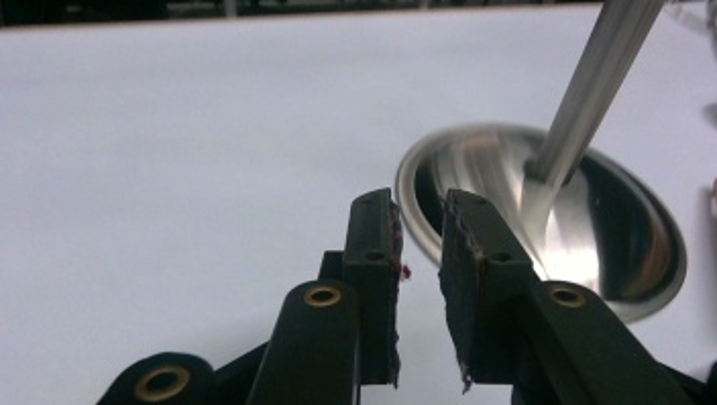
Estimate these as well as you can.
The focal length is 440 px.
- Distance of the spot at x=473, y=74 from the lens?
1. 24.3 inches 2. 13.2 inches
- 2.
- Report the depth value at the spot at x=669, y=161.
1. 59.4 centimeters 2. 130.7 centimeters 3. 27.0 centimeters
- 3.
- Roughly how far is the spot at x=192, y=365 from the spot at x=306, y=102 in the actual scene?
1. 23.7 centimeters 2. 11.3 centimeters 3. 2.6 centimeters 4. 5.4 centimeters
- 1.
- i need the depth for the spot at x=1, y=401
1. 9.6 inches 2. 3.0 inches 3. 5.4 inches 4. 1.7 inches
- 3.
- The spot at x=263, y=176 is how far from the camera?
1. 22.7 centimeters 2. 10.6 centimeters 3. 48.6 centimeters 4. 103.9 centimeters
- 1.
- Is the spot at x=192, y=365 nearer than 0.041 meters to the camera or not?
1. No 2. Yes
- 1.
